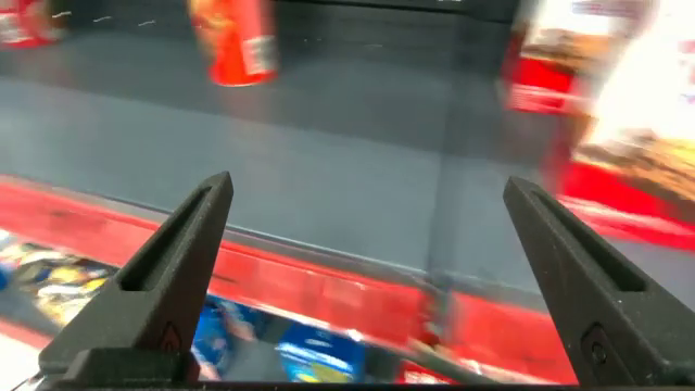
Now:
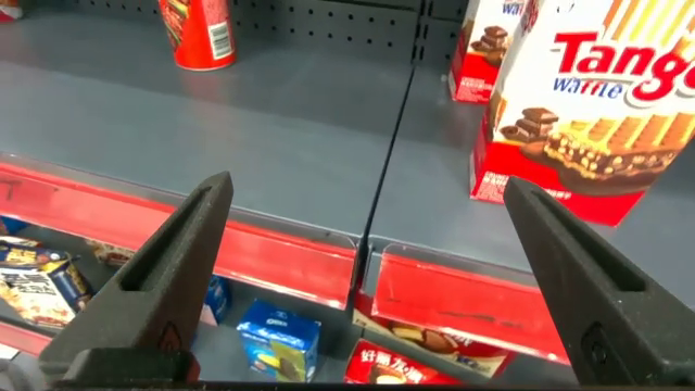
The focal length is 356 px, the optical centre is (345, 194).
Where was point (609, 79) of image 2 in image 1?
out of view
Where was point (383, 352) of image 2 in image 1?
[427, 373]
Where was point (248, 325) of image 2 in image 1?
[287, 345]
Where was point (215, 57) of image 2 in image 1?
[253, 71]
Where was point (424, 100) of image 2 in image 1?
[475, 110]
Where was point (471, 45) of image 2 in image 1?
[525, 48]
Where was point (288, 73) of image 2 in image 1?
[328, 85]
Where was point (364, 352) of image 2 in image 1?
[407, 373]
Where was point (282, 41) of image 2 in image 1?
[318, 51]
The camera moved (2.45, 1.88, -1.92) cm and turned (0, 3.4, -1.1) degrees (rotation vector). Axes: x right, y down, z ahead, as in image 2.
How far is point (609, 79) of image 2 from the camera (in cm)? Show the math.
In image 1: out of view, so can't triangulate
Depth ≈ 18.2 cm
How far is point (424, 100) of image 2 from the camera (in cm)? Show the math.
In image 1: (475, 110)
Lens distortion: small
Without the rotation = (475, 110) rotated by (0, -3.4, 1.1) degrees = (453, 114)
Disparity in x = 453 - 424 = 29 px
Pixels from centre = 453 - 345 = 108 px
Depth = (focal length · move right - pixels from centre · move ahead) / disparity = (356 · 2.45 - 108 · (-1.92)) / 29 = (872.2 - (-207.36)) / 29 = 1079.56 / 29 = 37.2 cm
